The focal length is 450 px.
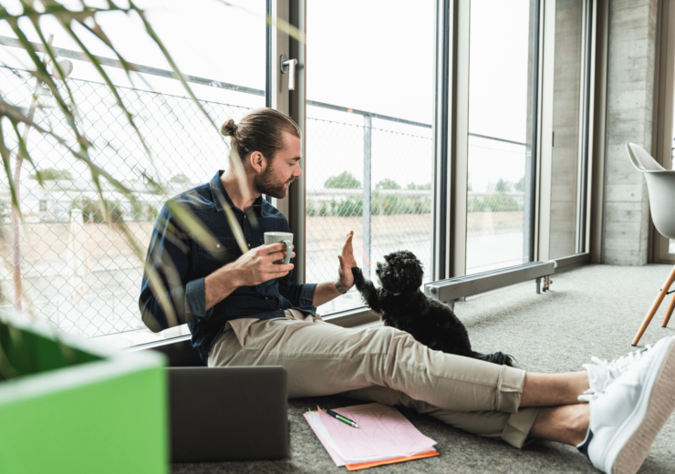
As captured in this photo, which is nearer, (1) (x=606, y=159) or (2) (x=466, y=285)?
(2) (x=466, y=285)

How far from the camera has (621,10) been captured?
4535 mm

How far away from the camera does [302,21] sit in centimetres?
193

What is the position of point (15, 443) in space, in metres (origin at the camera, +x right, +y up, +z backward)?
(-0.19, -0.12, -0.27)

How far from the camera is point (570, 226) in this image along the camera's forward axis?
450 cm

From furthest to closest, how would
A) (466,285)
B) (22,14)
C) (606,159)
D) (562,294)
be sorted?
(606,159) > (562,294) > (466,285) > (22,14)

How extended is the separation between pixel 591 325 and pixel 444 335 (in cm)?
118

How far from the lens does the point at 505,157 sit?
3477mm

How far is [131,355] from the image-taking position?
0.32 m

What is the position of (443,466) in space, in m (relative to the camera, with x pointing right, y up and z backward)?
(0.25, -0.53, -1.05)

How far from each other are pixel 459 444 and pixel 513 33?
3302mm

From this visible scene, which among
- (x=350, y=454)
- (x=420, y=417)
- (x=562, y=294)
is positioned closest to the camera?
(x=350, y=454)

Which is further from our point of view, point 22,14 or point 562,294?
point 562,294

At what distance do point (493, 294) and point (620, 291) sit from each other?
0.93 m

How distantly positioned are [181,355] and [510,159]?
2895 millimetres

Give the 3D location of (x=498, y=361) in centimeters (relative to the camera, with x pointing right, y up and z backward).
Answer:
(52, -40, -146)

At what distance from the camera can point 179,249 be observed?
4.10 feet

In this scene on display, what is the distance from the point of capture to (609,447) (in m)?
0.95

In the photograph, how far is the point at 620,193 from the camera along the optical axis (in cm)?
465

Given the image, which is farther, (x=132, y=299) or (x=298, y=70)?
(x=298, y=70)

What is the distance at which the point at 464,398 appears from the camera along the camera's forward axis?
112 cm

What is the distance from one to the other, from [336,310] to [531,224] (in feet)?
7.11

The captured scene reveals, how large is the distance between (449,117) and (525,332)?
1.40 meters
